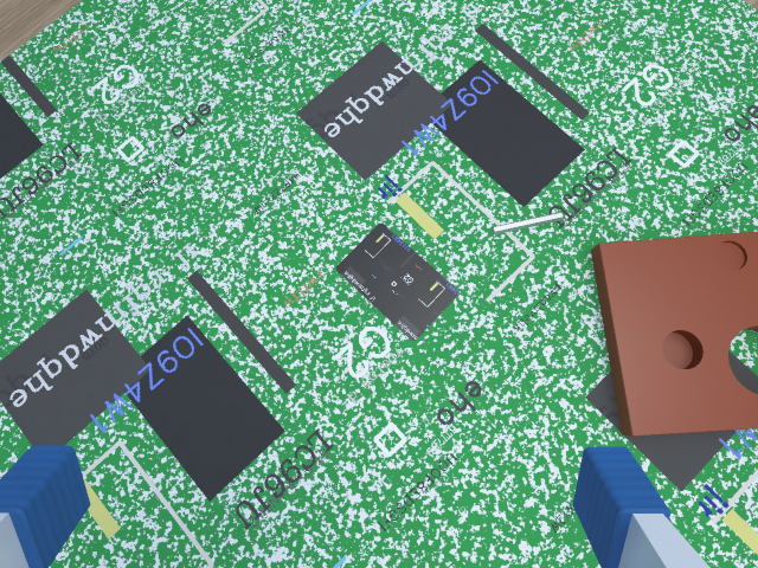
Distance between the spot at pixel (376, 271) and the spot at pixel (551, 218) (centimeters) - 14.4 centimeters
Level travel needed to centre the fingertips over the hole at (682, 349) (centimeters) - 22.0 centimeters
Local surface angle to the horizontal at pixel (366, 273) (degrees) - 0°
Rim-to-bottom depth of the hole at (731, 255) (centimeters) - 0.3 centimeters
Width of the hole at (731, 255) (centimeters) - 2.3 centimeters
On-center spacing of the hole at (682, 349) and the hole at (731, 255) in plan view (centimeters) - 8.2 centimeters
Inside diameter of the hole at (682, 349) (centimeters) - 2.8 centimeters
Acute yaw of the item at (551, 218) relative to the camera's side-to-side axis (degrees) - 12°
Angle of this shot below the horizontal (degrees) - 77°
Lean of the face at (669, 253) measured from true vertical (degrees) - 90°
